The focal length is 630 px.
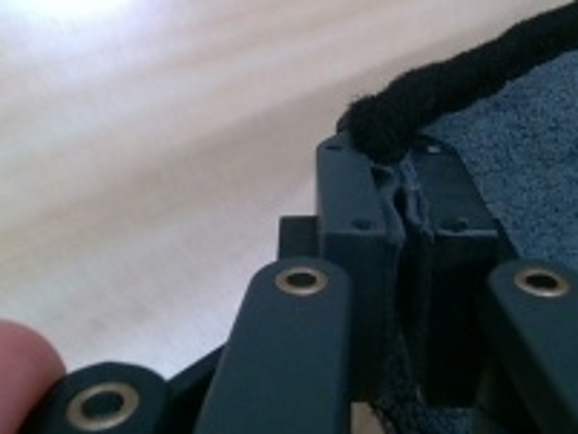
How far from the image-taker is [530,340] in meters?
0.064

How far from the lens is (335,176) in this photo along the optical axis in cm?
9.6

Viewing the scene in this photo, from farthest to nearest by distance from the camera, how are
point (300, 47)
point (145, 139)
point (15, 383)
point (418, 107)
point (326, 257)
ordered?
point (300, 47) > point (145, 139) > point (418, 107) > point (326, 257) > point (15, 383)

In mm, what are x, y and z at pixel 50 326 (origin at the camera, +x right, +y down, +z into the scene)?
(-55, 25, 150)

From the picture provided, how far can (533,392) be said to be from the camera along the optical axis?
62 millimetres

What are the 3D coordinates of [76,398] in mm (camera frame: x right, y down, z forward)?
(-21, 18, 63)

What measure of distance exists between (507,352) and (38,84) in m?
0.158

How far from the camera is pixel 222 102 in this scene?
18.7cm

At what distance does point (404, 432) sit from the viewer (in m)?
0.124

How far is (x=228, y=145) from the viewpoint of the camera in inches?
7.11

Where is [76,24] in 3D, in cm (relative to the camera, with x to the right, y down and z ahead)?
(-6.6, -6.0, 19.4)

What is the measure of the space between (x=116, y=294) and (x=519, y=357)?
11.2cm

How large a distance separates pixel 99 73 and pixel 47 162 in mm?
34

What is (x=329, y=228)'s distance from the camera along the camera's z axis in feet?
0.269

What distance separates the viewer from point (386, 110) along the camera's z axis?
108 millimetres

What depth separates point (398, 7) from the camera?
8.59 inches

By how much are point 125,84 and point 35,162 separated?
0.035m

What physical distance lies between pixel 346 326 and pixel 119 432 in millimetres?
24

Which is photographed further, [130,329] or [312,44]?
[312,44]

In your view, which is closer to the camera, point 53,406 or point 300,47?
point 53,406

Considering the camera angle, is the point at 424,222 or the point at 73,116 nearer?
the point at 424,222

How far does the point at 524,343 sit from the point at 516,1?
20.0 centimetres

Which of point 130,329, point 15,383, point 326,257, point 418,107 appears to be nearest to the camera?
point 15,383
